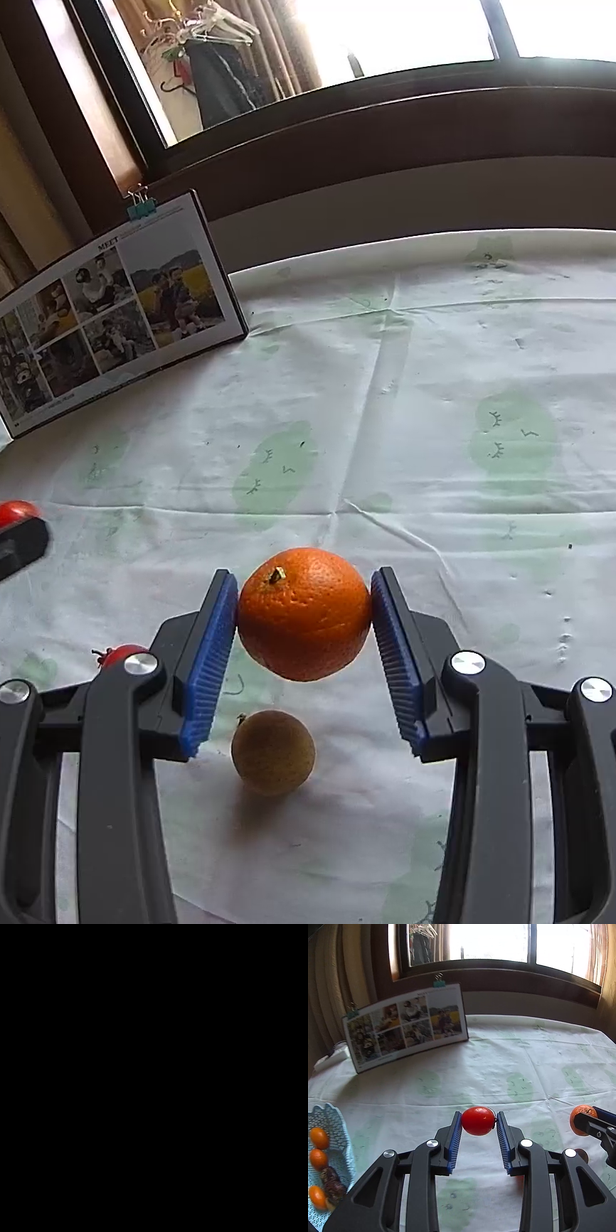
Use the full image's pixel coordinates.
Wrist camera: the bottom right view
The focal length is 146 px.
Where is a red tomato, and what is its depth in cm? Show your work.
Pixel: (478, 1120)
Edge pixels: (478, 1106), (478, 1136)
Apparent size = 1136 - 1106 = 30 px
Physical size ~ 2.4 cm
Distance from the camera = focal length * physical size / apparent size = 146 * 2.4 / 30 = 11.7 cm
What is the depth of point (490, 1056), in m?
0.29
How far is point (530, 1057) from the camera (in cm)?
29.1
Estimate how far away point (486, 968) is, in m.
0.59
